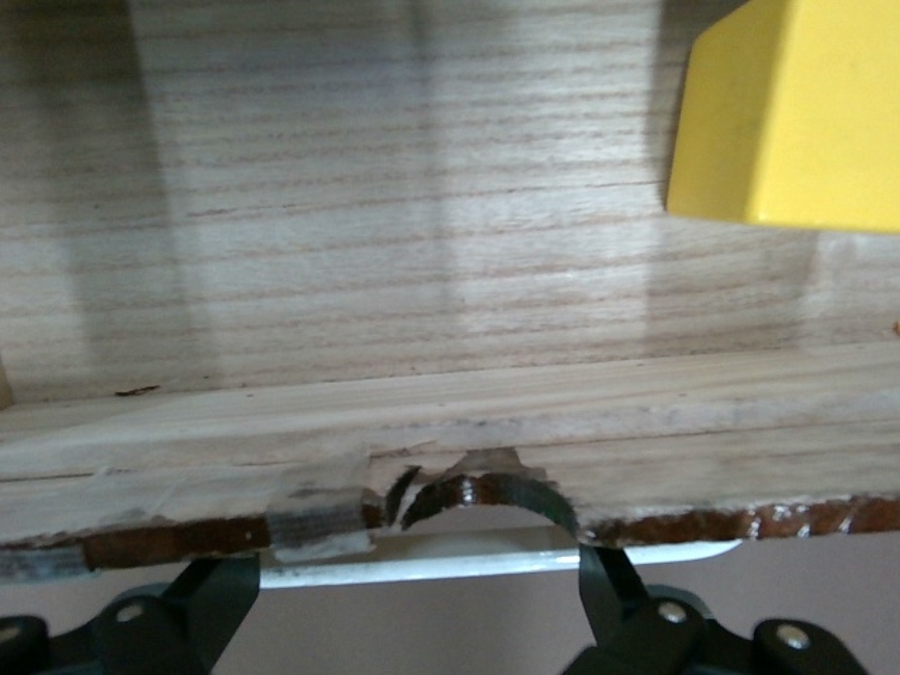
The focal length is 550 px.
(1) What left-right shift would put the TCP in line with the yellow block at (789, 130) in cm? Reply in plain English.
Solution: Around 8.1 centimetres right.
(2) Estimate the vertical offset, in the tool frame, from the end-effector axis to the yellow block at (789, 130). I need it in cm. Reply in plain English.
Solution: 11.1 centimetres up relative to the gripper axis.
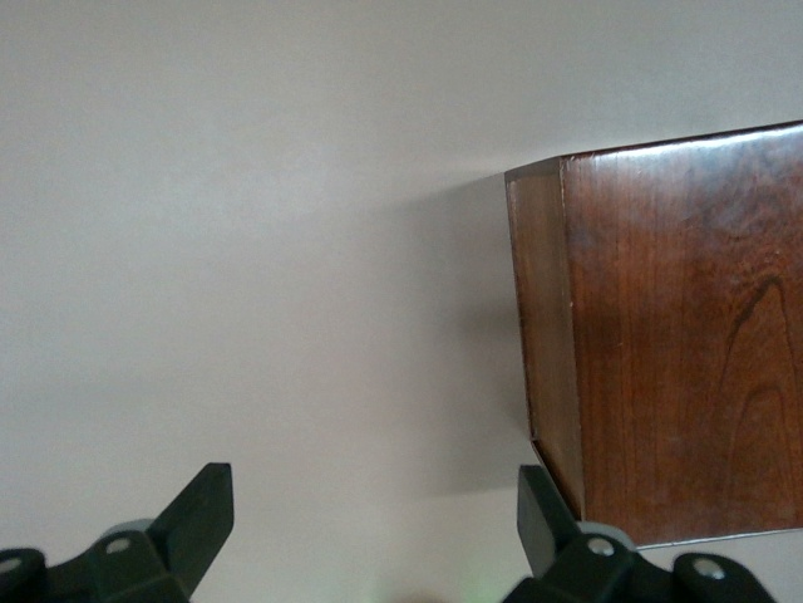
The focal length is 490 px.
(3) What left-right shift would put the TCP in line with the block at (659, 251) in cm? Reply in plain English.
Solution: Around 20.6 centimetres right.
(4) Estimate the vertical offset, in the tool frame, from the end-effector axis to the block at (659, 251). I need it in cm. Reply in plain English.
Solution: 8.6 centimetres up relative to the gripper axis.
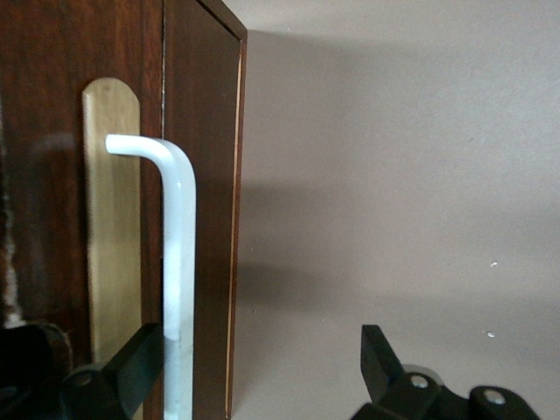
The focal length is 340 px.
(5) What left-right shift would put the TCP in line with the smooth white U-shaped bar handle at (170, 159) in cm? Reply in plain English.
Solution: Around 3.0 centimetres left.
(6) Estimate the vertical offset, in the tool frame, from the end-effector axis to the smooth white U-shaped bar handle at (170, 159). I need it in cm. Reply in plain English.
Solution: 8.5 centimetres up relative to the gripper axis.
